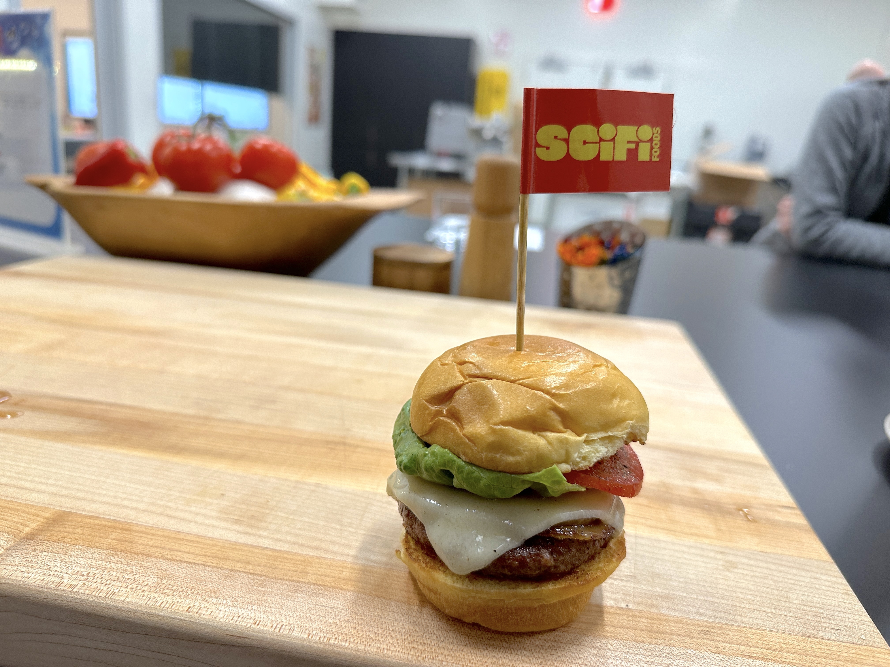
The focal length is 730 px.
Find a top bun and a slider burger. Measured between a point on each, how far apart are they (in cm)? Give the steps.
Top bun: pixel (527, 405), depth ≈ 22.0 cm
Slider burger: pixel (517, 479), depth ≈ 21.8 cm
Offset across the image ≈ 2.2 cm
Depth offset = 22.0 − 21.8 = 0.2 cm
Straight-line distance = √(offset across the image² + depth offset²) = √(2.2² + 0.2²) = 2.2 cm
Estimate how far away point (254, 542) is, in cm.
26.0
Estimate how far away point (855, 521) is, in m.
0.296
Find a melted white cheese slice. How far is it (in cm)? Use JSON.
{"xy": [491, 518], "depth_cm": 22.8}
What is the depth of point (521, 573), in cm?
22.7
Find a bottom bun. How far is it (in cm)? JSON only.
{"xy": [509, 592], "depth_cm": 22.6}
